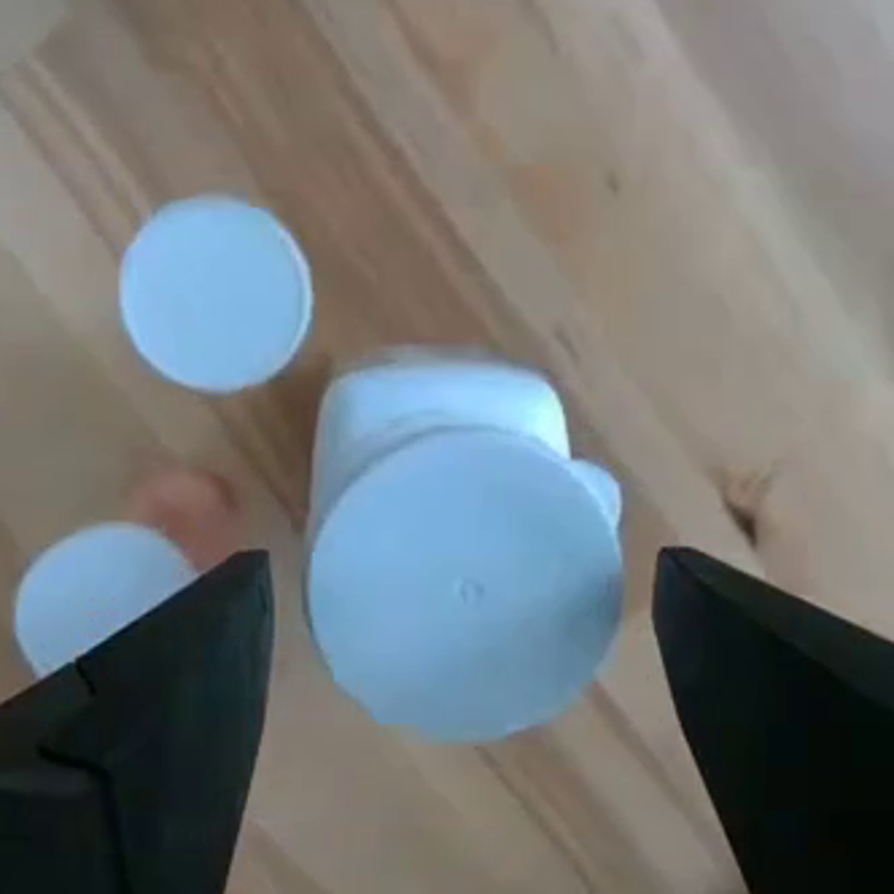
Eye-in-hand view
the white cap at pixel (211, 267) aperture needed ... 0.025 meters
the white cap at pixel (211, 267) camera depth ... 0.116 meters
